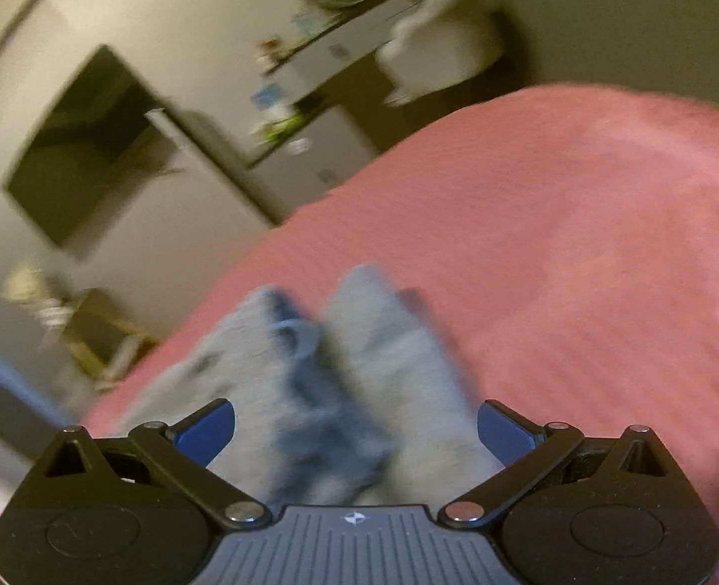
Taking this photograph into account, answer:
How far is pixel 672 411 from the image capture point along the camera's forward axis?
11.9 cm

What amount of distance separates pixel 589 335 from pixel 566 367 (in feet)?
0.076

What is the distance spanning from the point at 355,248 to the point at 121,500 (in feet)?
1.146

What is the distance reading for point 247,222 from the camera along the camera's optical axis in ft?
6.262

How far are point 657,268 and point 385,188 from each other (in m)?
0.330

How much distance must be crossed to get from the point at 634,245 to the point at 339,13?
5.527ft

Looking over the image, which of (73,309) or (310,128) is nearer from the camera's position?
(310,128)

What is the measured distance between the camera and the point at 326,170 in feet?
4.607

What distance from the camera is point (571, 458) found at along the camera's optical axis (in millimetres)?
71

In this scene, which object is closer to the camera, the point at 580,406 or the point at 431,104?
the point at 580,406

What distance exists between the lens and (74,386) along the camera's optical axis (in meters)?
1.888

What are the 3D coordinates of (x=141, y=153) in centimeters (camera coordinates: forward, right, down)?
(160.6, -111.1, -73.4)

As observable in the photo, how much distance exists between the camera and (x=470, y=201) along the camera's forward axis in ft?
1.068

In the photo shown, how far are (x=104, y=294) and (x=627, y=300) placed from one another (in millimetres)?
2467

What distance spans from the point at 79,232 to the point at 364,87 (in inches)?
68.18

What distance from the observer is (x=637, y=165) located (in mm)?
226

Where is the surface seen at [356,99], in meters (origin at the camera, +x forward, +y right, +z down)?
(1.327, -0.011, -0.752)

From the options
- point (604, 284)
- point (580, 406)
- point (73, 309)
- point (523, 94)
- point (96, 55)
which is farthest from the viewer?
point (73, 309)

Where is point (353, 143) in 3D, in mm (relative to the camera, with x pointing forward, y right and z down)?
(1369, -21, -573)

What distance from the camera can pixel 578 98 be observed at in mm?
347

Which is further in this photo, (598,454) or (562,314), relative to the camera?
(562,314)

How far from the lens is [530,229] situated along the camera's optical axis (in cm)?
25.6

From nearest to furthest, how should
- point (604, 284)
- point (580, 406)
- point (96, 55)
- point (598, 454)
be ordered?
point (598, 454)
point (580, 406)
point (604, 284)
point (96, 55)
